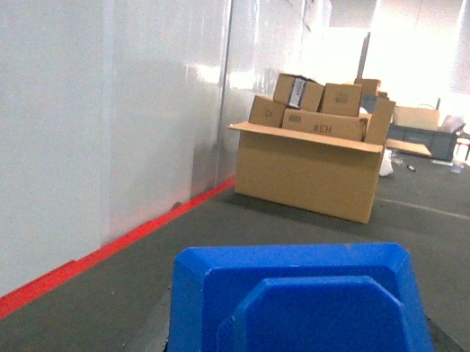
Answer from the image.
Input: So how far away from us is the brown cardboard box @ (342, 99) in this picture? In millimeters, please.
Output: approx. 1145mm
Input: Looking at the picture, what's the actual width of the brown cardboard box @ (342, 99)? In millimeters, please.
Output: approx. 120mm
